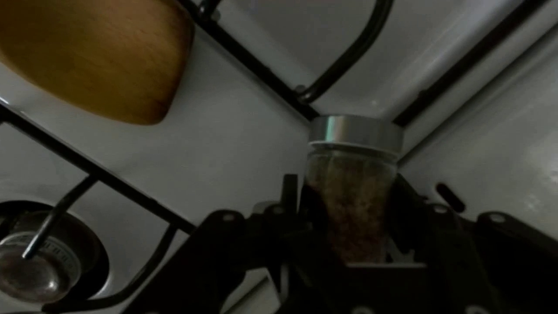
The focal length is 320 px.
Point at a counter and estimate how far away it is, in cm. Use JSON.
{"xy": [209, 150], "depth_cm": 18.3}
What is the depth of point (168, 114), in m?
0.173
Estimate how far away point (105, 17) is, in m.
0.141
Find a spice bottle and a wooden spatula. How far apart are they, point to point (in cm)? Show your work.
Spice bottle: at (354, 168), depth ≈ 13.9 cm
Wooden spatula: at (100, 60), depth ≈ 14.9 cm
Difference across the image ≈ 12.6 cm
Depth difference = 14.9 − 13.9 = 1.0 cm
Straight-line distance = √(difference across the image² + depth difference²) = √(12.6² + 1.0²) = 12.6 cm
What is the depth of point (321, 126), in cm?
14.6
